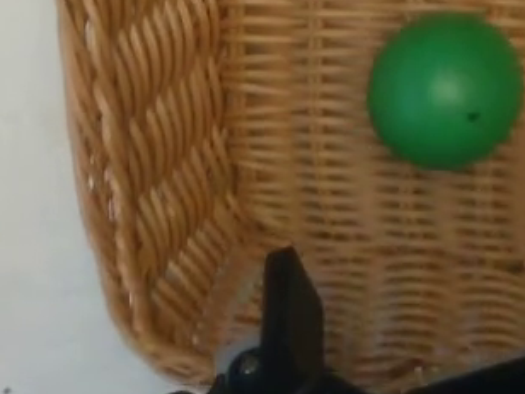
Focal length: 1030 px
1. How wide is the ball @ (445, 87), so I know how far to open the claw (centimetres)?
4.3 centimetres
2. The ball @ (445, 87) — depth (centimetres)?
27.6 centimetres
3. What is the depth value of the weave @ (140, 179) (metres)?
0.305 metres
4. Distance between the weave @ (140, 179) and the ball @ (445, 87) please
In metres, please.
0.094 metres
